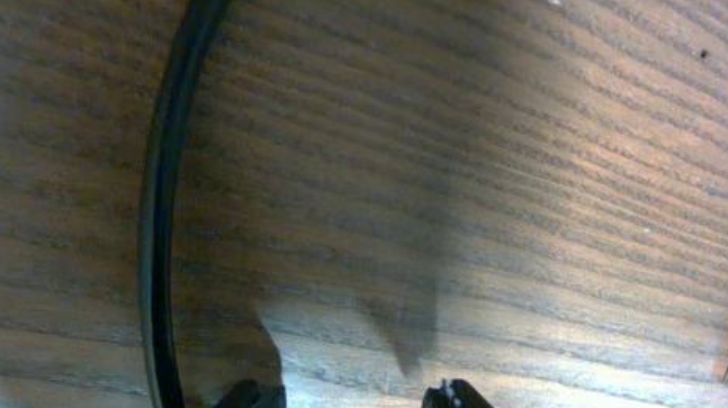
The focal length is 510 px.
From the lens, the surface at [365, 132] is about 87 millimetres away.
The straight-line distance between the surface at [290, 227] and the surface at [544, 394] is 78 millimetres.
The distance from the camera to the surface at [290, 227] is 87 millimetres.
